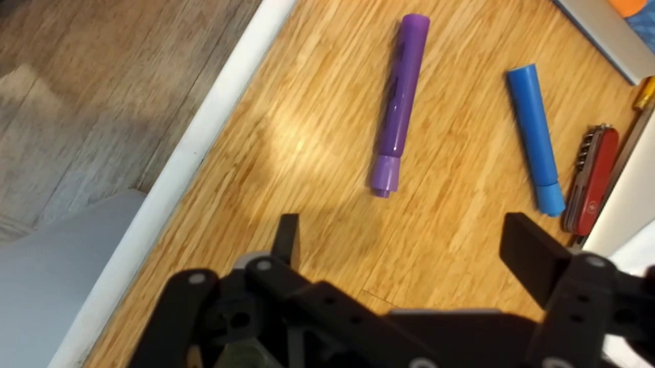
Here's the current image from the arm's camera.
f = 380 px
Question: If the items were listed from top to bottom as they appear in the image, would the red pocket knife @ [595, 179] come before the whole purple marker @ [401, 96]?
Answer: No.

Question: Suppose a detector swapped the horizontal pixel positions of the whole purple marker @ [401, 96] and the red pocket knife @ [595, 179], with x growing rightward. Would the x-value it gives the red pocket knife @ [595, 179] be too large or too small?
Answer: Too small.

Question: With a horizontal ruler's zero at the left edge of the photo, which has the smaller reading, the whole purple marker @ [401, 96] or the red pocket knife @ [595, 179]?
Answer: The whole purple marker.

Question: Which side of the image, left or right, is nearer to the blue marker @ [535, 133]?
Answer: Right.

